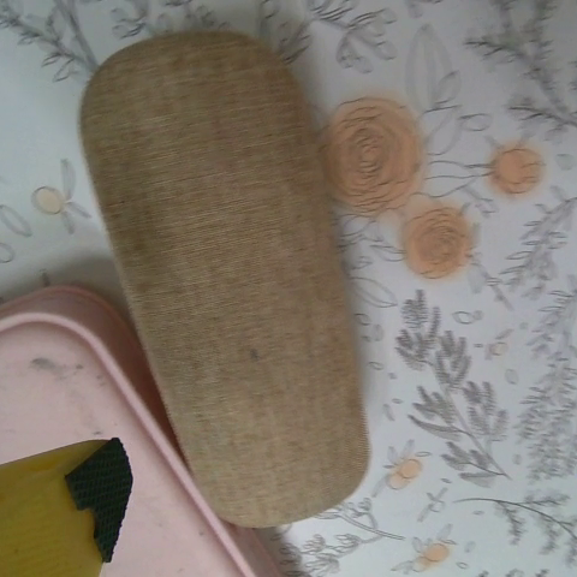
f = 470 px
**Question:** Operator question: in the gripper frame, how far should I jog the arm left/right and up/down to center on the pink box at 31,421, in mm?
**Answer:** 94 mm left, 21 mm down.

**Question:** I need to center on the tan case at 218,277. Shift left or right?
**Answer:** Left.

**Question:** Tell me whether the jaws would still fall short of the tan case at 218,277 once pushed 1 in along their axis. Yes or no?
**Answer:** Yes.

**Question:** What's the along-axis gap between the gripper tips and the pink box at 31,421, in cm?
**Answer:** 3.5 cm.

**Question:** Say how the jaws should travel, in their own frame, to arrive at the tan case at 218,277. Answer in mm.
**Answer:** 36 mm left, 20 mm up, 44 mm forward.

